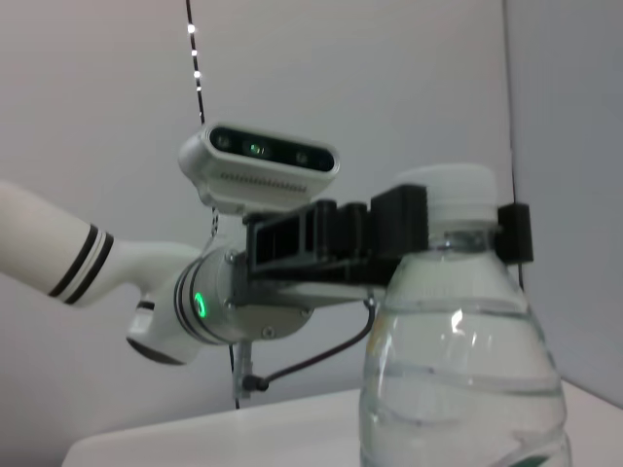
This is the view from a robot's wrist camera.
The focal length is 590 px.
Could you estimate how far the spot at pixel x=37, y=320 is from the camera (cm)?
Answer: 68.9
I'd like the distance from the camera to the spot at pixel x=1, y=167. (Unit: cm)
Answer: 66.5
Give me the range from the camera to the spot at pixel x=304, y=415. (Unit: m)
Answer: 0.701
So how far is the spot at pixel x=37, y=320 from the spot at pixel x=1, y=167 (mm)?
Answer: 178
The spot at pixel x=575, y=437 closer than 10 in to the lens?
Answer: No.
